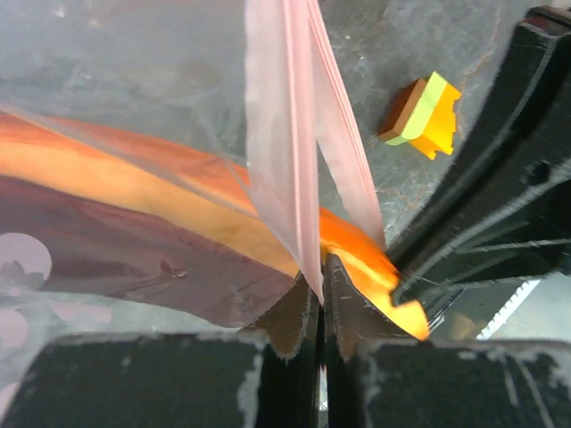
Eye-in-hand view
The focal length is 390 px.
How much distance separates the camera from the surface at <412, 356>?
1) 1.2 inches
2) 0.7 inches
1
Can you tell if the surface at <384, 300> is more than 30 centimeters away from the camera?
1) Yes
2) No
2
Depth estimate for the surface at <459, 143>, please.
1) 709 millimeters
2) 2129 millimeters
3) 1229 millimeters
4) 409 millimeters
4
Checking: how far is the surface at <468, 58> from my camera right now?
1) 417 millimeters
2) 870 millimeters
1
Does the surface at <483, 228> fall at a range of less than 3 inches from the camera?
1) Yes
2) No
2
